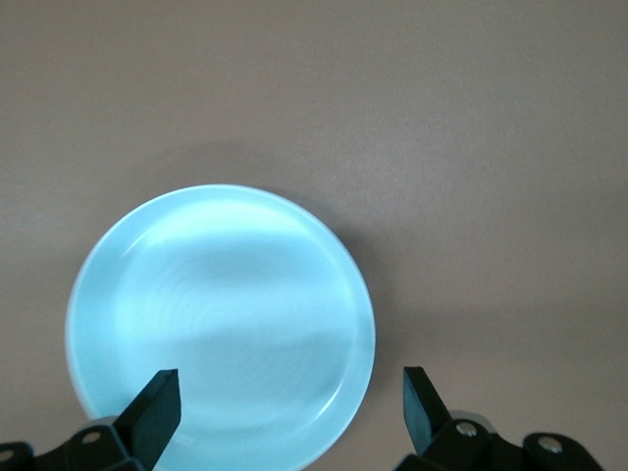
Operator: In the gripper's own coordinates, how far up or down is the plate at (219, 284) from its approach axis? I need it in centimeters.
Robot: Move the gripper 2.0 cm up.
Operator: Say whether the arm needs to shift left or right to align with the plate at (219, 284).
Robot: That's left.
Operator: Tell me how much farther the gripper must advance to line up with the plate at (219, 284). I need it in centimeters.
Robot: That'd be 8.2 cm.
